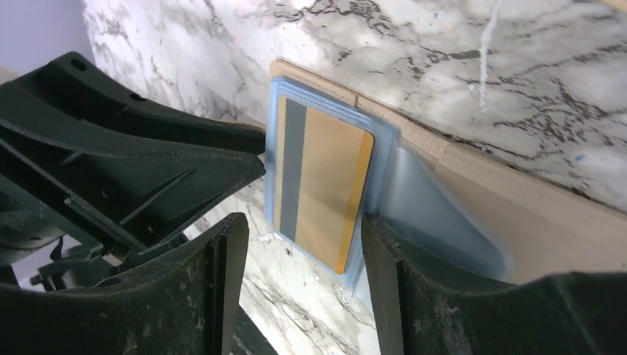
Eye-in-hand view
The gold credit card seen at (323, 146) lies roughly 4 cm from the fingertips.
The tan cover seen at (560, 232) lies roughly 10 cm from the fingertips.
